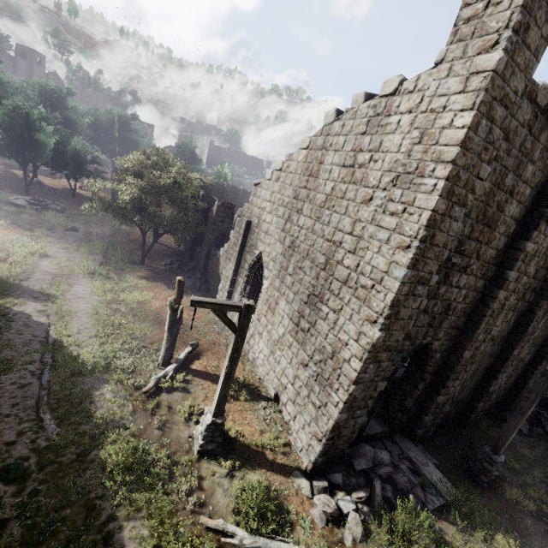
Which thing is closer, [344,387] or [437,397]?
[344,387]

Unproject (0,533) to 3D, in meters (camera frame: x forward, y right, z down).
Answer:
(5.25, -5.25, 4.97)

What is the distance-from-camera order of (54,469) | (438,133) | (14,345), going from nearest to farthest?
1. (438,133)
2. (54,469)
3. (14,345)

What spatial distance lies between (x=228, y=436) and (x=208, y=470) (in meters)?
1.11

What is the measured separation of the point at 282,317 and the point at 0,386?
9.06 metres

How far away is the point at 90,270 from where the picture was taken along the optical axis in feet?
56.2

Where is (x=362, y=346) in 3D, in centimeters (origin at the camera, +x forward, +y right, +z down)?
(710, 230, 188)

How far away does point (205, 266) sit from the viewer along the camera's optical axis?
1994cm

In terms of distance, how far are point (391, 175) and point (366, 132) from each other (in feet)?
6.15

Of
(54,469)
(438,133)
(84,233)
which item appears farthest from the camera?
(84,233)

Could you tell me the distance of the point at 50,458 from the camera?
6.70 metres

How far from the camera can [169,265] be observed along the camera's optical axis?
2181cm

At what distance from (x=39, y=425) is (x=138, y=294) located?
8.50 m

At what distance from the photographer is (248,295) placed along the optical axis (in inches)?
582

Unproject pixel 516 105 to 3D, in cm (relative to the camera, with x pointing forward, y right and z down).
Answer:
(573, 508, -352)

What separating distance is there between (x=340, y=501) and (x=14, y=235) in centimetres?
2463

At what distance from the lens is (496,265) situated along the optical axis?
884cm

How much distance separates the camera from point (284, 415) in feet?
33.0

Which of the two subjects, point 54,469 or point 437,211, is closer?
point 437,211

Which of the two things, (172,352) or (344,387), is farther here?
(172,352)

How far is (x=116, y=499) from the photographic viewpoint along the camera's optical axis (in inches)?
247

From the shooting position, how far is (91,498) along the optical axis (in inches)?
243

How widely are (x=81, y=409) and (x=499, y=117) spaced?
42.0 feet
